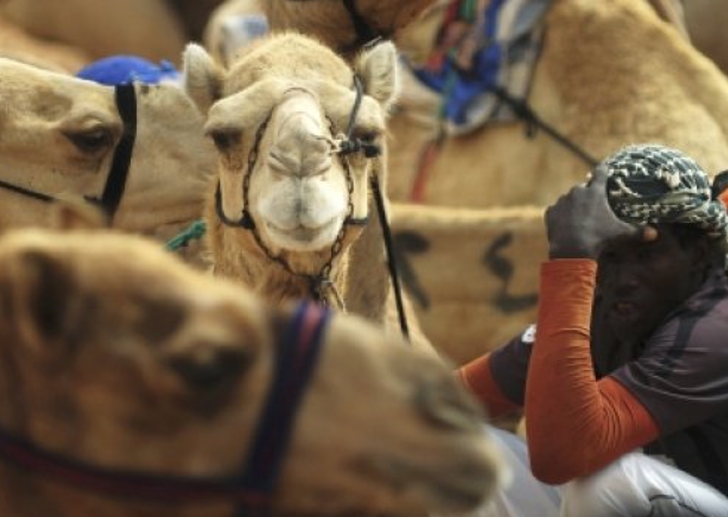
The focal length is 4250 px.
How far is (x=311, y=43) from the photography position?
807 centimetres

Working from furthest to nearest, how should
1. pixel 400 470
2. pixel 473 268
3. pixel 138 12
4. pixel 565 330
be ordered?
pixel 138 12, pixel 473 268, pixel 565 330, pixel 400 470

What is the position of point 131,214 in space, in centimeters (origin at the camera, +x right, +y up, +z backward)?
(-47, 9, -856)

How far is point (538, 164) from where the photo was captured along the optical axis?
498 inches

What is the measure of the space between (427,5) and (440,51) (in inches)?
129

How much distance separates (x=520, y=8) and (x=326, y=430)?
7.79 m

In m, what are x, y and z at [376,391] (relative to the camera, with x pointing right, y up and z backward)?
(0.01, -0.15, -4.78)

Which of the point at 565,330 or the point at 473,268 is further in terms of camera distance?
the point at 473,268

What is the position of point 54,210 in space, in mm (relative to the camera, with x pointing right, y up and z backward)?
(-602, 94, -8251)

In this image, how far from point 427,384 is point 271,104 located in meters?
2.70

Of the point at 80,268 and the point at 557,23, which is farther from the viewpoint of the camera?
the point at 557,23

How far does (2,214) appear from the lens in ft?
27.2

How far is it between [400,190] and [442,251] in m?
1.24

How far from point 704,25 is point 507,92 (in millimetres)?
3191

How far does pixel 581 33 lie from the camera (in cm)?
1231

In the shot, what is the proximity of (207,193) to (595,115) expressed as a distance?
4094 millimetres

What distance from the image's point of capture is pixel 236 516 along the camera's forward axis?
4827mm

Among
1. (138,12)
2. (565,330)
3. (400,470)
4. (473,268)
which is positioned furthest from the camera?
(138,12)

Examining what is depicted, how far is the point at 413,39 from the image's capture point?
12.9 m

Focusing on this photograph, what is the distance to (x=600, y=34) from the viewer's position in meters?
12.3

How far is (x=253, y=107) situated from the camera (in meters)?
7.45

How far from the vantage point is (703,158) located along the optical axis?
11.5m
